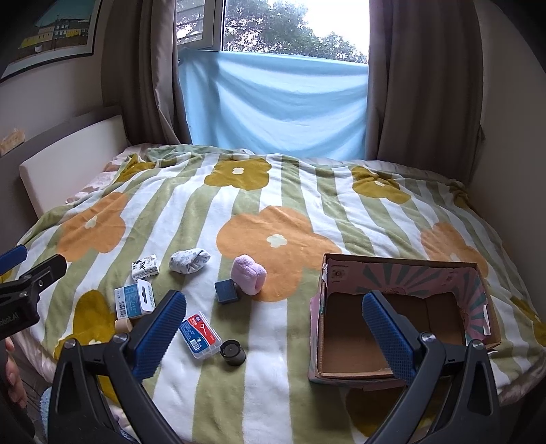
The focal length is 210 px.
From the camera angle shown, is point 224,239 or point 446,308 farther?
point 224,239

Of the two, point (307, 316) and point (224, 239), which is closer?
point (307, 316)

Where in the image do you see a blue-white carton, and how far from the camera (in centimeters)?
(134, 301), 32.5 centimeters

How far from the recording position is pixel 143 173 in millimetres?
639

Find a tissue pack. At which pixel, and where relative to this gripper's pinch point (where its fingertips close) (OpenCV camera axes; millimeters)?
(145, 266), offset (-265, 32, 246)

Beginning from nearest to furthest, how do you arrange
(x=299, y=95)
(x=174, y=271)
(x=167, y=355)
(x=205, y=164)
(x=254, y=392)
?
(x=254, y=392), (x=167, y=355), (x=174, y=271), (x=205, y=164), (x=299, y=95)

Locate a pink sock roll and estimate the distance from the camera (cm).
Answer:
[248, 274], 33.3 cm

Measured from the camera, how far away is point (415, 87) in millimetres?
666

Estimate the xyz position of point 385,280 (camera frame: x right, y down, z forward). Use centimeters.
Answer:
(18.7, 7.8, 30.8)

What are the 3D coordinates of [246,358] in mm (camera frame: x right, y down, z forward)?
(-43, 200, 295)

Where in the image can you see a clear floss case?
(200, 334)

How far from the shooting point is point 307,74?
88.1 cm

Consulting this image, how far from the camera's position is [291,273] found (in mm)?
407

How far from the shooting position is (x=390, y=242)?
474 mm

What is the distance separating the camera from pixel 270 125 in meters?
1.09

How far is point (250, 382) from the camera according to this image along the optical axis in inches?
9.92

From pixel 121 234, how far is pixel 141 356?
53.7 cm

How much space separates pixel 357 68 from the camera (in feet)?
2.65

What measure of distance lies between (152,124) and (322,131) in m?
0.98

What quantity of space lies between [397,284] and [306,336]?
18.0 cm

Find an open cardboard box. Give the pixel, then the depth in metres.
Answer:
(405, 266), 0.280 metres

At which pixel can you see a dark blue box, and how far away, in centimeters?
(225, 290), 35.6 centimeters

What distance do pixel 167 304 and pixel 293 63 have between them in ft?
4.02
